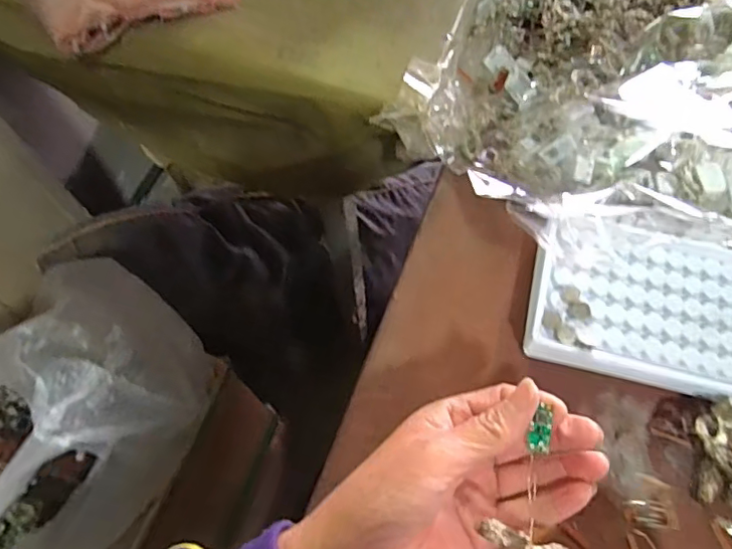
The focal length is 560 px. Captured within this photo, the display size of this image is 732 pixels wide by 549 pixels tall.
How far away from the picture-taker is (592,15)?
1.360ft

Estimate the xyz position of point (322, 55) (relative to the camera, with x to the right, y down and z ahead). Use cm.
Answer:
(-3.1, -16.2, 41.6)

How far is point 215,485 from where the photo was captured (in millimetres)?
640

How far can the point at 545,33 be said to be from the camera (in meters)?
0.425

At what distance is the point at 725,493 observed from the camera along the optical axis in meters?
0.306

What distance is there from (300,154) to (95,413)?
0.251 meters

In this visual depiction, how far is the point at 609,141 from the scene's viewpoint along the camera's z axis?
15.60 inches

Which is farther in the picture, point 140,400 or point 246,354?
point 246,354

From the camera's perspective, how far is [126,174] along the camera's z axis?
3.646ft

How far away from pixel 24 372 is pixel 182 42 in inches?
9.57

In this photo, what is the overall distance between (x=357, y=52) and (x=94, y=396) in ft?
0.957

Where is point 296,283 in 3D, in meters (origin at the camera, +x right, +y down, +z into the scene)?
(-0.098, 0.012, 0.840)

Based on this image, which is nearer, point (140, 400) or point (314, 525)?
point (314, 525)

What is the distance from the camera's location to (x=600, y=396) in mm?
339

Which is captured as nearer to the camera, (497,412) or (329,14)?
(497,412)

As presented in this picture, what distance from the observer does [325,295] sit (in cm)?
86.4

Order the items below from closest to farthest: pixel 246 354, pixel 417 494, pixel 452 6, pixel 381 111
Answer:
pixel 417 494
pixel 381 111
pixel 452 6
pixel 246 354

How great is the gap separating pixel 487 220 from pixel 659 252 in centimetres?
11.7

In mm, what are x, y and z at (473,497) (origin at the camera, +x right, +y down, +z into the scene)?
(53, 108, 273)

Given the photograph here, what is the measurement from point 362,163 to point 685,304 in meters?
0.293

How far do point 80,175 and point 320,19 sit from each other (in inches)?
28.61

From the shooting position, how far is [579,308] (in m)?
0.327

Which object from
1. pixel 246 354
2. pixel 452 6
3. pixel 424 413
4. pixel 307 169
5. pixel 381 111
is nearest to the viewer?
pixel 424 413
